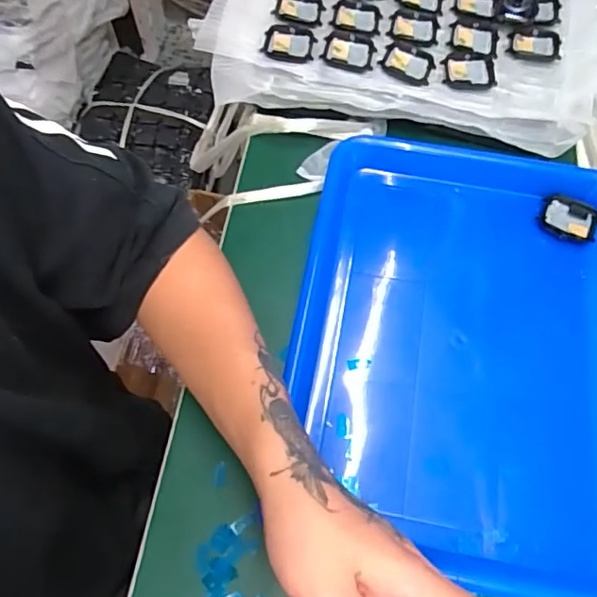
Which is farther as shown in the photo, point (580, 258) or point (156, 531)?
point (580, 258)

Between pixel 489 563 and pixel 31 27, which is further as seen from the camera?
pixel 31 27

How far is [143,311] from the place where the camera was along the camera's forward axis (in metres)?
0.373

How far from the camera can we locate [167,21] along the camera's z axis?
1.557 meters

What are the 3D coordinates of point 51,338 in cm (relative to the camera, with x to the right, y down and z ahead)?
(-16.3, 2.6, 35.1)

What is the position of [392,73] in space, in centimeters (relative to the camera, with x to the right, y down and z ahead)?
(8.4, -20.2, 48.0)

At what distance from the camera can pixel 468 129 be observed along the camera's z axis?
475 millimetres

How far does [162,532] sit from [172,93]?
40.83 inches

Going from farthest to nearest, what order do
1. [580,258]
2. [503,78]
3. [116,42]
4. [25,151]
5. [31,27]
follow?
[116,42] > [31,27] > [503,78] > [580,258] > [25,151]

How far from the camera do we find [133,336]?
92.7 centimetres

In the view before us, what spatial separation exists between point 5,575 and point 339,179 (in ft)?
1.206

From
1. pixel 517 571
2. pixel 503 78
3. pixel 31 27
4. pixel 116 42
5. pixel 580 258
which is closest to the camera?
pixel 517 571

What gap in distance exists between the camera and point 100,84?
3.870 ft

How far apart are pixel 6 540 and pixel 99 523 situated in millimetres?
116

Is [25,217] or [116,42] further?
[116,42]

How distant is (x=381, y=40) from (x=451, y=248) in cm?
20.6

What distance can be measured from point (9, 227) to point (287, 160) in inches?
10.70

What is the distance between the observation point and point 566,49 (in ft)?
1.604

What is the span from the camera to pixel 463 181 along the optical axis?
46.1 centimetres

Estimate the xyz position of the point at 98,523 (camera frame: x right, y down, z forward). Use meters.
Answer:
(-0.153, 0.173, 0.410)

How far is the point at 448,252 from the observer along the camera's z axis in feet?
1.496

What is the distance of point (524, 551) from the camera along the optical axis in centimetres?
34.3

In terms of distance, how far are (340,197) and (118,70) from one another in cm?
97.3
